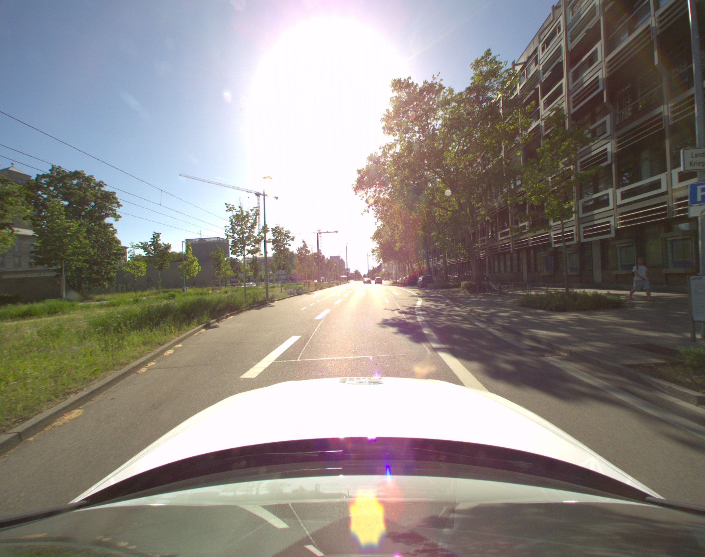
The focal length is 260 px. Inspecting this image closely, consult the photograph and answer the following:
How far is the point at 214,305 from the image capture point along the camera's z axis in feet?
37.4

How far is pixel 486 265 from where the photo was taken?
31.7 meters

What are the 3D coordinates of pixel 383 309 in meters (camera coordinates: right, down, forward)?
(1.24, 1.51, 12.55)

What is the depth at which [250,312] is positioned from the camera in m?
12.6

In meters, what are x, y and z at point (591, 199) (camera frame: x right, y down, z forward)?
(14.11, -4.59, 15.91)

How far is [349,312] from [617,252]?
1606 cm

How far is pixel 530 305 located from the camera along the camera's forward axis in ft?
37.2

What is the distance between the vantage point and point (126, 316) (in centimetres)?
781

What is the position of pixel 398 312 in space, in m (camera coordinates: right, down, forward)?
(1.73, 1.49, 11.15)

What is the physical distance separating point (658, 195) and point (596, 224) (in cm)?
361

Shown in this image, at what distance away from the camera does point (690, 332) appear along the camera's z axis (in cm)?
559

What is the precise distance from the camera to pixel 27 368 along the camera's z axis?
432 centimetres

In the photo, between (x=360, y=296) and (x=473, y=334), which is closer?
(x=473, y=334)

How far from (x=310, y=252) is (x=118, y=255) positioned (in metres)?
25.8

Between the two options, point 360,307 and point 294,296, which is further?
point 294,296

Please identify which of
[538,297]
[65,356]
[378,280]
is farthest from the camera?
[378,280]

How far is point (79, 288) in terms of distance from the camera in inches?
1293

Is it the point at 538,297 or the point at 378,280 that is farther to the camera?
the point at 378,280

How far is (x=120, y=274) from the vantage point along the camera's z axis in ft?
140

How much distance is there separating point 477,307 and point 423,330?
567cm

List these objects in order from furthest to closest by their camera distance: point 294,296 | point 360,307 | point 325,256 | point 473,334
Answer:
point 325,256 → point 294,296 → point 360,307 → point 473,334

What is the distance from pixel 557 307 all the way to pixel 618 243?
9.49m

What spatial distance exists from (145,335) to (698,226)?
21.2 metres
